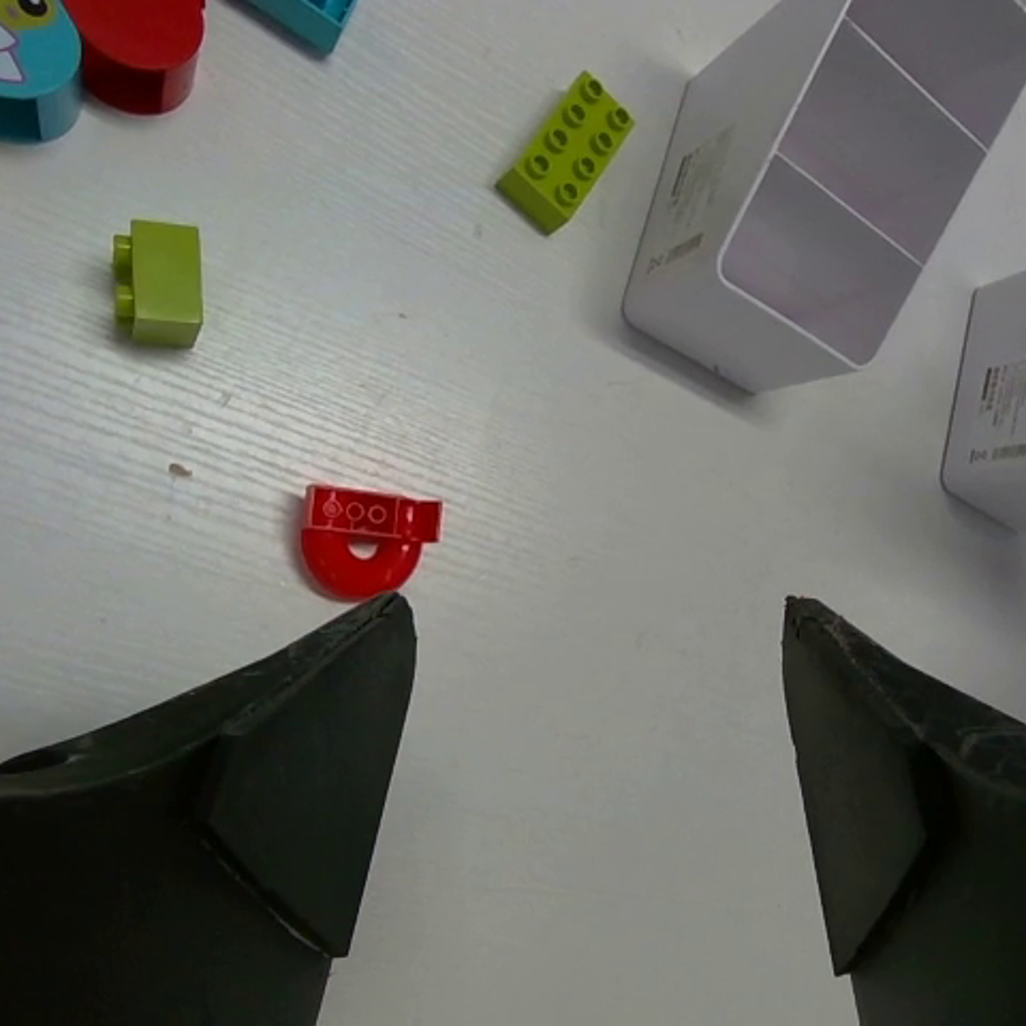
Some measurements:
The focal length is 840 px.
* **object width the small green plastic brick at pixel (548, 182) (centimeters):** 3.1
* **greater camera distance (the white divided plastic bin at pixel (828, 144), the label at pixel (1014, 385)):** label
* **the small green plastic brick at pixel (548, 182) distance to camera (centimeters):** 35.1
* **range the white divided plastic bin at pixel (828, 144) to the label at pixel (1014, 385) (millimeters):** 195
